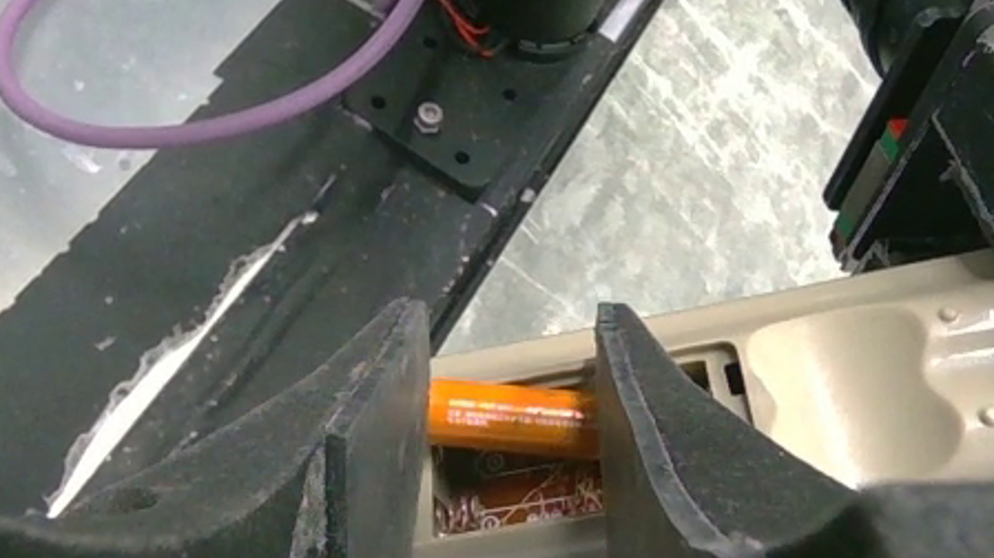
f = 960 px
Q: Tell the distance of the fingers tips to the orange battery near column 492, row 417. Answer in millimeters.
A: My estimate: 14 millimeters.
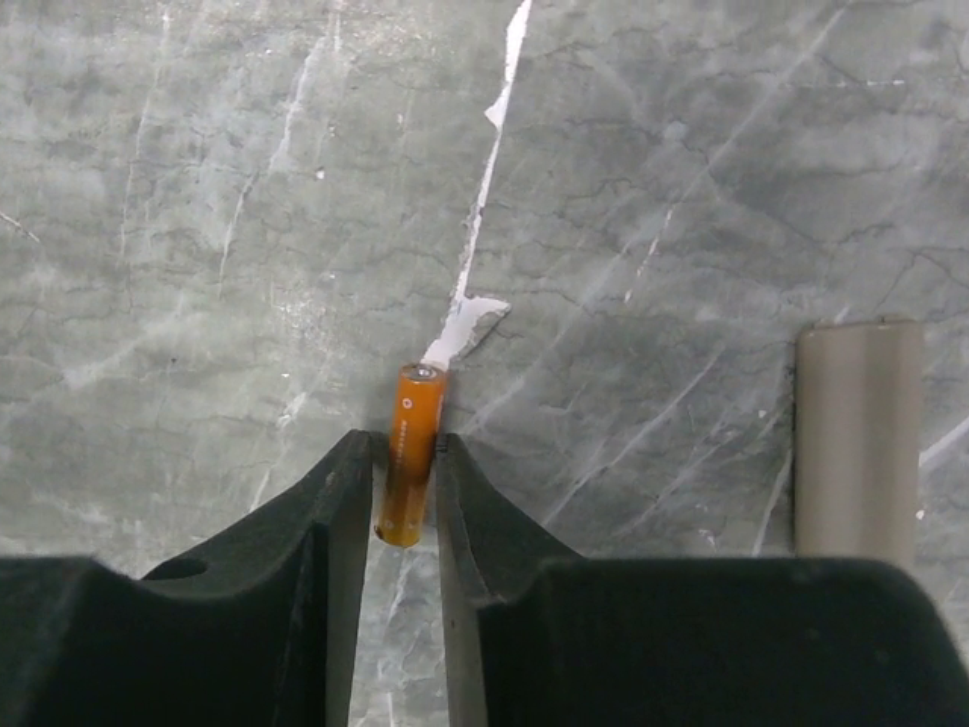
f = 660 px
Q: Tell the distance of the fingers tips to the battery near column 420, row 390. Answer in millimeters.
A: My estimate: 15 millimeters.
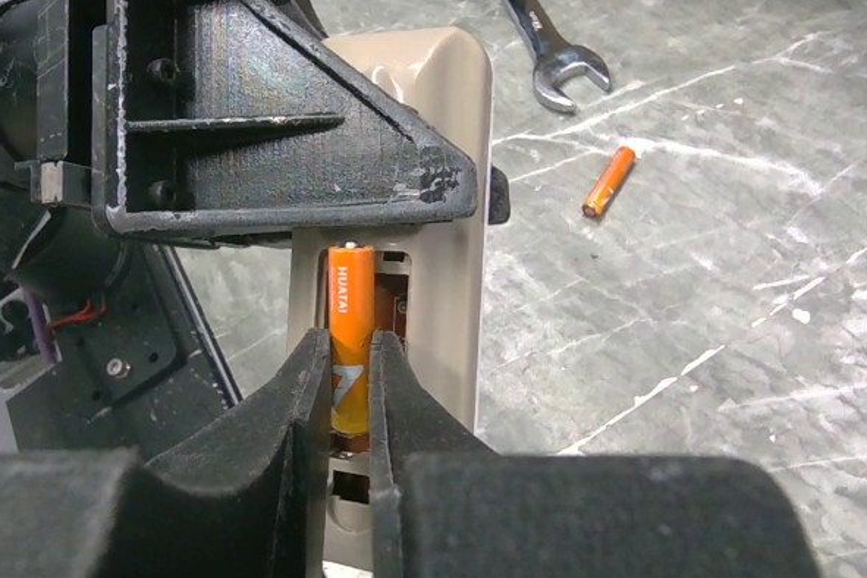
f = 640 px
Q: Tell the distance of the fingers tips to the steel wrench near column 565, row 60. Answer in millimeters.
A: My estimate: 305 millimeters.
